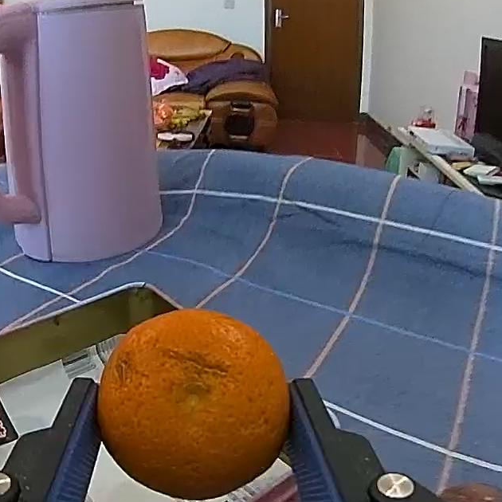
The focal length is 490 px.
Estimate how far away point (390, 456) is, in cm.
20.9
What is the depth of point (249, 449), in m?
0.097
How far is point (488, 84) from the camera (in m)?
1.629
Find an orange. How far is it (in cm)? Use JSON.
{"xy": [194, 392], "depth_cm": 9.8}
